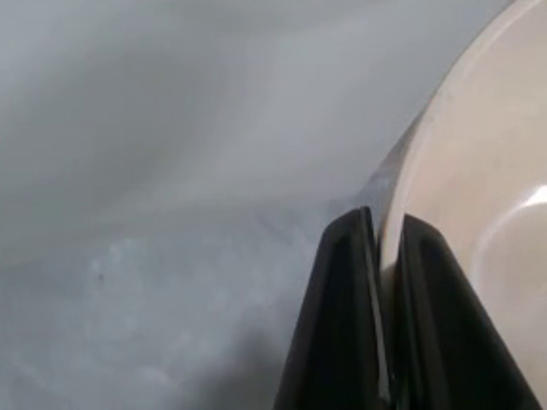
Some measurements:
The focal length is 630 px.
Relative to the camera, pixel column 27, row 214 sits at a depth of 45.8 cm.
The camera is separated from pixel column 492, row 266 by 16.0 cm.
The picture puts pixel column 338, row 27 at a depth of 30.8 cm.
The distance from the camera to pixel column 141, row 260 is 71.2 cm.
The distance between the lens and pixel column 21, row 206 is 43.8 cm.
The actual distance between pixel column 27, row 214 and pixel column 141, row 260 is close to 26.1 cm.
